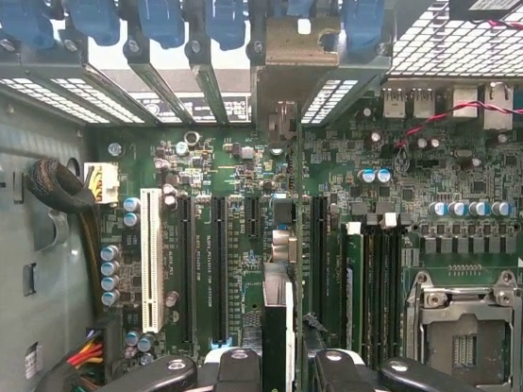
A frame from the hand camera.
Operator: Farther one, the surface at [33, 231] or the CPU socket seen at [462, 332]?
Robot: the CPU socket seen at [462, 332]
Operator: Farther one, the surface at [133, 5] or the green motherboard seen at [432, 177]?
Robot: the green motherboard seen at [432, 177]
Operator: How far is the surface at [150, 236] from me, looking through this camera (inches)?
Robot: 8.7 in
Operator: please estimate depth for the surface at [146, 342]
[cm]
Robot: 22.4 cm
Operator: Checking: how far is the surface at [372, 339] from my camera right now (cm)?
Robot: 23.1 cm
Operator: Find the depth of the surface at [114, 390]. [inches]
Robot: 3.4 in
